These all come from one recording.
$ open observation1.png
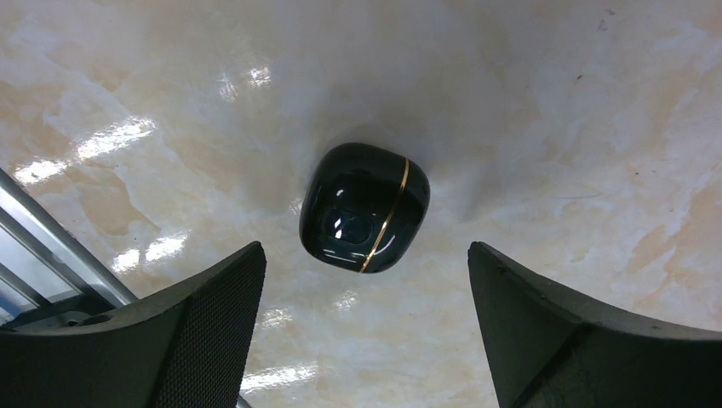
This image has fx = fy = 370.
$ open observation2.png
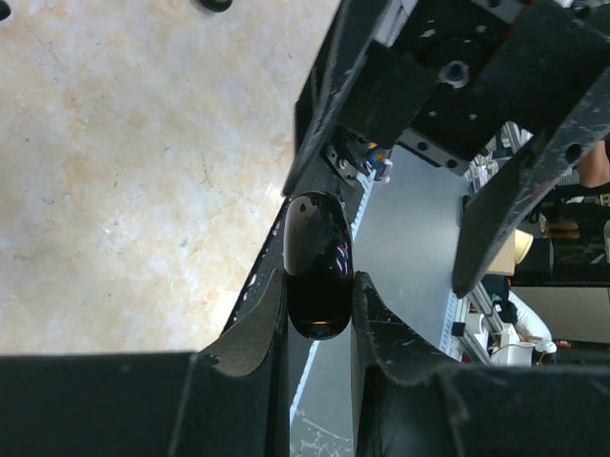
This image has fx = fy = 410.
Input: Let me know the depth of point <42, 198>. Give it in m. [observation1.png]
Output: 0.160
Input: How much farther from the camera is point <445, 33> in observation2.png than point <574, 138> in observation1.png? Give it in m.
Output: 0.061
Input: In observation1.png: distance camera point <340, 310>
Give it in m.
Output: 0.196
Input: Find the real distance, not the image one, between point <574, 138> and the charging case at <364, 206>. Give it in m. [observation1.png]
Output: 0.083
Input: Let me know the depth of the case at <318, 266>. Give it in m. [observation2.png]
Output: 0.125
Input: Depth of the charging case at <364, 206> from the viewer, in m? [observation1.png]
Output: 0.128
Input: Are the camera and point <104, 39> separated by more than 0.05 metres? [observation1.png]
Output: yes
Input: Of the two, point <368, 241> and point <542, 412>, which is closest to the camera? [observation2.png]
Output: point <542, 412>
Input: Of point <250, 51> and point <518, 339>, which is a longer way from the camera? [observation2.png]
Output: point <518, 339>
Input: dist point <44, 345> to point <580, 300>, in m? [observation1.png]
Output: 0.107
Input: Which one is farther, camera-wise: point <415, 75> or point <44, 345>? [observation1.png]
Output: point <415, 75>
